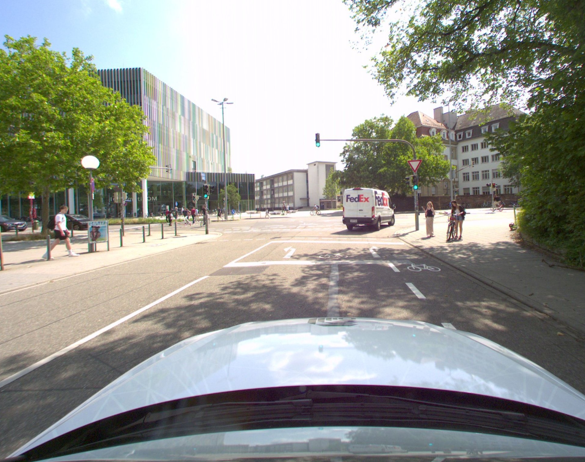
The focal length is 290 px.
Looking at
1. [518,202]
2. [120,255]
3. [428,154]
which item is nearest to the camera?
[518,202]

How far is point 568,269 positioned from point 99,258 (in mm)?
13839

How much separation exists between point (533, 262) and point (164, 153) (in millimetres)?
67779

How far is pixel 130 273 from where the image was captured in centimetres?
851

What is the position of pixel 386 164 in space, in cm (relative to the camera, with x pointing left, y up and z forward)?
(-1500, 1037, 4418)

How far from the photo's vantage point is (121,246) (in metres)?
14.5

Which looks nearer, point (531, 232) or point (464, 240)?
point (531, 232)

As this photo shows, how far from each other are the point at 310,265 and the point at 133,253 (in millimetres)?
8209

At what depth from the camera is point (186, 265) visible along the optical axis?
29.6 feet

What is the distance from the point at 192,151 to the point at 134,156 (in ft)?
195

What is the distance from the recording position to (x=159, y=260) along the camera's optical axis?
10490mm

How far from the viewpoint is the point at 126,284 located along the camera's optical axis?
6.96 m

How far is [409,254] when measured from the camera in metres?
9.00

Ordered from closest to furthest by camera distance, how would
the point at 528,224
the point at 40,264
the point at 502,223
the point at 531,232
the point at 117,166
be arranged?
the point at 528,224 < the point at 531,232 < the point at 40,264 < the point at 502,223 < the point at 117,166

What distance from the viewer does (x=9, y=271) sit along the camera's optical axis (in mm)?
9606

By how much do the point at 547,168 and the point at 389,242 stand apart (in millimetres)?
6034

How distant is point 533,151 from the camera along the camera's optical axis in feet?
21.5

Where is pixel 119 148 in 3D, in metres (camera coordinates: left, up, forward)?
(10.17, 4.91, 18.63)

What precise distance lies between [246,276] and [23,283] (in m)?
5.41

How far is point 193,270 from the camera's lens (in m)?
8.08

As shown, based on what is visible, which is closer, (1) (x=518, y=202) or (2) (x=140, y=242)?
(1) (x=518, y=202)

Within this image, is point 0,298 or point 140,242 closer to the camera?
point 0,298

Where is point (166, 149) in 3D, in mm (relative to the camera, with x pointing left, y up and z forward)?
(25942, 17177, 64404)
